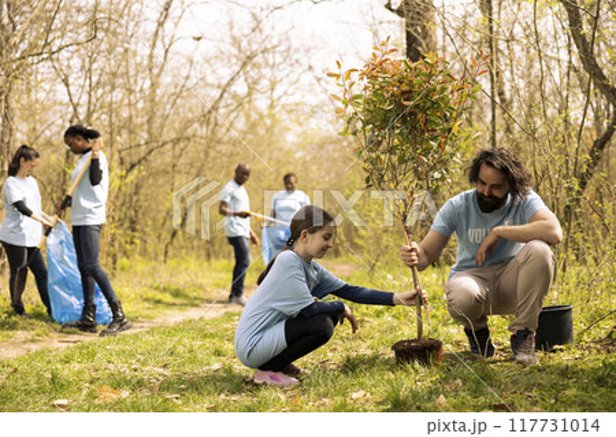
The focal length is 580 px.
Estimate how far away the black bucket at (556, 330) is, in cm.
349.2
